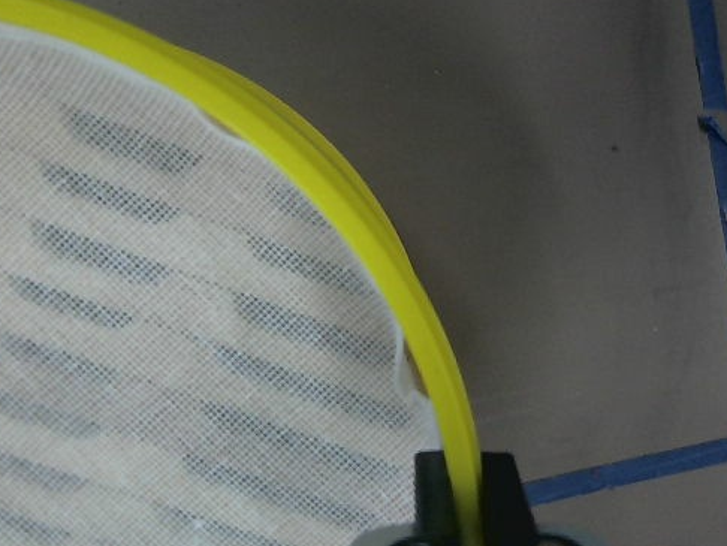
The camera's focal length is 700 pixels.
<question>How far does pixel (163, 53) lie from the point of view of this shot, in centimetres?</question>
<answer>12.9 centimetres</answer>
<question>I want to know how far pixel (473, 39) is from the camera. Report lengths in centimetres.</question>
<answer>25.7 centimetres</answer>
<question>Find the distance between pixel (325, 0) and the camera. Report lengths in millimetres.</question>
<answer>255 millimetres</answer>
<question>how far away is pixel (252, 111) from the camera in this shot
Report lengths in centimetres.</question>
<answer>13.0 centimetres</answer>
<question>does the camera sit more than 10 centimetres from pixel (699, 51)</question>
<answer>yes</answer>
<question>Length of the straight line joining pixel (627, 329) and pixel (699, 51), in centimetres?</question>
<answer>11.2 centimetres</answer>
